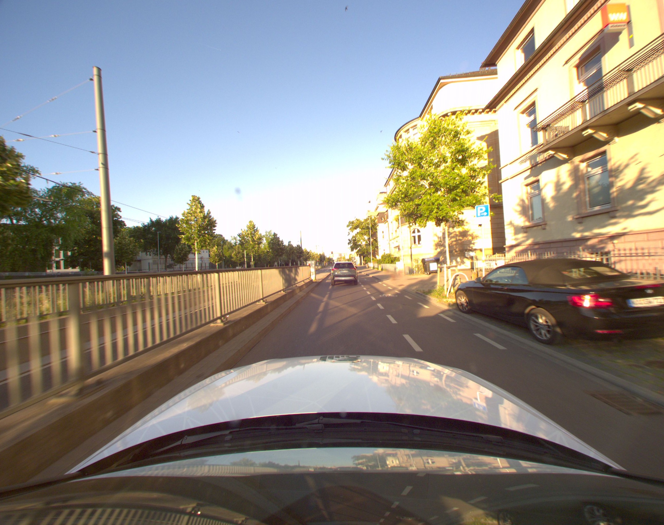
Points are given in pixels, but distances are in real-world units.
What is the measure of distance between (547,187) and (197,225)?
1889cm

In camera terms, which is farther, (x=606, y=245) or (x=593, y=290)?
(x=606, y=245)

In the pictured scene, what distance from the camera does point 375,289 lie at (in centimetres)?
1445

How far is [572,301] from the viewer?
3.84m

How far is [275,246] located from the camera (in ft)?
118

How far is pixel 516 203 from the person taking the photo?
13145 millimetres

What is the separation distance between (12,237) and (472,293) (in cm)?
2850

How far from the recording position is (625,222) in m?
8.14

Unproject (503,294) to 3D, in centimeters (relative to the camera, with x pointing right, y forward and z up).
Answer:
(354, 527, -71)

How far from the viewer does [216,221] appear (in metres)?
17.2

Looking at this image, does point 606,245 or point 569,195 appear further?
point 569,195

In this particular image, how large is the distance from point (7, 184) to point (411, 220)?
515 inches

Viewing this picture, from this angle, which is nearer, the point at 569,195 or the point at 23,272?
the point at 569,195

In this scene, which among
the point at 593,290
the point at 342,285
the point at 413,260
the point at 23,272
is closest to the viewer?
the point at 593,290

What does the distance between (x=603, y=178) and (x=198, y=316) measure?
13330 millimetres

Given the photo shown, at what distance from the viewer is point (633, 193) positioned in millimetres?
7796

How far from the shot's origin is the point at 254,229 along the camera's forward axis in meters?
26.7

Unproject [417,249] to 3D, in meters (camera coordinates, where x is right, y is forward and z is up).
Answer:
(8.65, 26.61, 1.24)

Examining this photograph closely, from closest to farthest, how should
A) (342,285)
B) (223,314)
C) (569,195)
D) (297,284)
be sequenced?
(223,314) < (569,195) < (297,284) < (342,285)

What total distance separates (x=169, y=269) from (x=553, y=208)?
76.5 meters

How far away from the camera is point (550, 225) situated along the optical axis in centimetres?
1104

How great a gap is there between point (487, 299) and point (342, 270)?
10.9 metres

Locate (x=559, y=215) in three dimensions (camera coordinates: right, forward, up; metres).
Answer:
(9.46, 10.53, 1.92)
